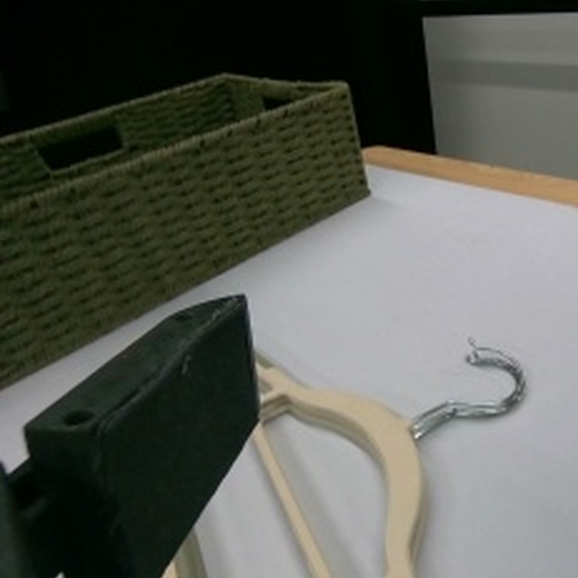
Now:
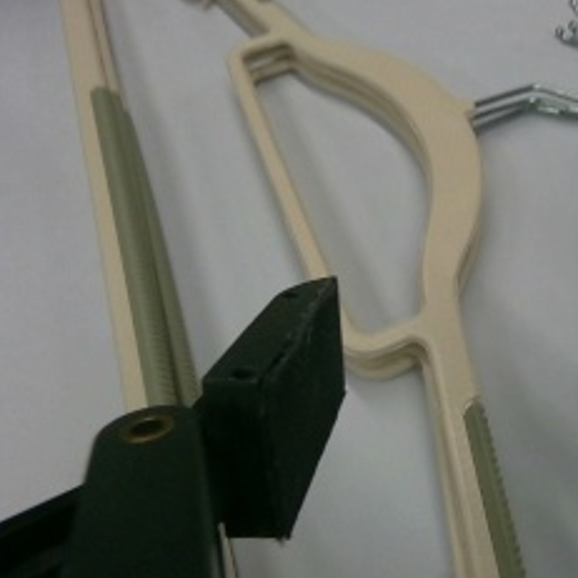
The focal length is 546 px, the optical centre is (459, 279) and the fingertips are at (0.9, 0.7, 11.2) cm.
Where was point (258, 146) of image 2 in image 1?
[267, 471]
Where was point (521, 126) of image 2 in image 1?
[448, 428]
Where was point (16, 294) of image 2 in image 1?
out of view
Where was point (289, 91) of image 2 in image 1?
[286, 426]
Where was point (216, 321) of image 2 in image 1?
out of view
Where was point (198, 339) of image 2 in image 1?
out of view
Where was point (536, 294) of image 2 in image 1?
[468, 550]
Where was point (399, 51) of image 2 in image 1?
[360, 387]
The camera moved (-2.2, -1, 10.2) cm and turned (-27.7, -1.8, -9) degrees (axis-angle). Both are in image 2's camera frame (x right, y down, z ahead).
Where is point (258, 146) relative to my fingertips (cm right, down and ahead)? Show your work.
Match in image 1: (267, 471)
Lens distortion: small, but the parallax is too slight for a reliable depth
Depth ≈ 21.0 cm
Right of the camera = (x - centre x) × depth / focal length = (258 - 459) × 21.0 / 546 = -7.7 cm
Down from the camera = (y - centre y) × depth / focal length = (146 - 279) × 21.0 / 546 = -5.1 cm
Offset = (right, down, depth) - fingertips = (-7.7, -5.1, 21.0) - (0.9, 0.7, 11.2) = (-8.6, -5.8, 9.8) cm
Between the fingers? no
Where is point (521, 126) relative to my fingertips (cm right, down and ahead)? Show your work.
Match in image 1: (448, 428)
Lens distortion: small
Without the rotation = (448, 428) rotated by (27.7, 1.8, 9) degrees = (463, 157)
Disparity in x = 463 - 521 = -58 px
Pixels from centre = 463 - 459 = 4 px
Depth = (focal length × move right - pixels from centre × move ahead) / disparity = (546 × (-2.2) - 4 × 10.2) / (-58) = (-1201.2 - 40.8) / (-58) = -1242 / (-58) = 21.4 cm
Right of the camera = (x - centre x) × depth / focal length = (521 - 459) × 21.4 / 546 = 2.4 cm
Down from the camera = (y - centre y) × depth / focal length = (126 - 279) × 21.4 / 546 = -6.0 cm
Offset = (right, down, depth) - fingertips = (2.4, -6.0, 21.4) - (0.9, 0.7, 11.2) = (1.5, -6.7, 10.2) cm
Between the fingers? no
